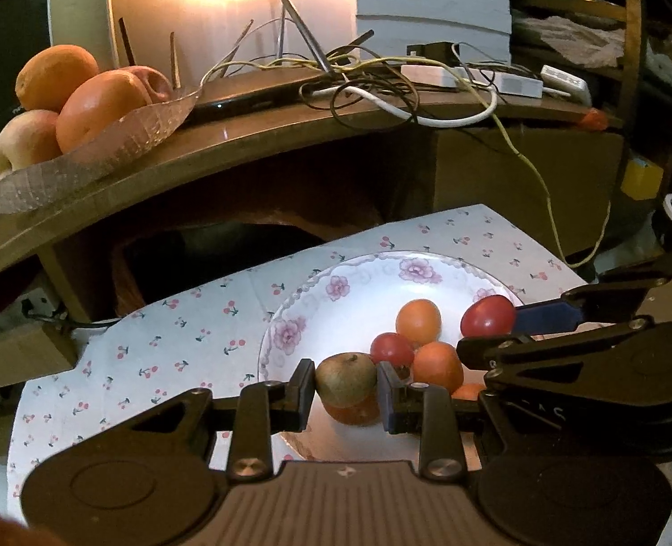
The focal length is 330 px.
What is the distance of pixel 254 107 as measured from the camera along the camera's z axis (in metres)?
0.32

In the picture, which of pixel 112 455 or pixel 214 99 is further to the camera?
pixel 214 99

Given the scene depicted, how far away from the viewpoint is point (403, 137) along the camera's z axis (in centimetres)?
36.9

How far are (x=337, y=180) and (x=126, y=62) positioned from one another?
0.37 m

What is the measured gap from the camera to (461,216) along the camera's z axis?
351 millimetres

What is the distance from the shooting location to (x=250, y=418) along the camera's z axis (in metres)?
0.08

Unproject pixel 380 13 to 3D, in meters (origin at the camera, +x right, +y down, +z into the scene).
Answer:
(0.079, -0.490, 0.480)

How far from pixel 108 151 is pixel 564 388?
28.3 cm

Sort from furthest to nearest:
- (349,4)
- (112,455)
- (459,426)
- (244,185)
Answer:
(349,4) → (244,185) → (459,426) → (112,455)

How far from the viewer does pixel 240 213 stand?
328 mm

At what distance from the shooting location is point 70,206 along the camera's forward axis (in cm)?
19.1

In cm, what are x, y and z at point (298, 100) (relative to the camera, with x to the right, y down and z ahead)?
(-4.2, -19.3, 33.5)

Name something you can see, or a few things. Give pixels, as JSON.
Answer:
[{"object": "wall", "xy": [236, 6]}]

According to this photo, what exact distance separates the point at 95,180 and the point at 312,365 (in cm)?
22.5

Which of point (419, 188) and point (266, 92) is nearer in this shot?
point (266, 92)

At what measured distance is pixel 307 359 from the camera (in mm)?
146

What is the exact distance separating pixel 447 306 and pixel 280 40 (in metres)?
0.55

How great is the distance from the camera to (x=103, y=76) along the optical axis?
172 millimetres
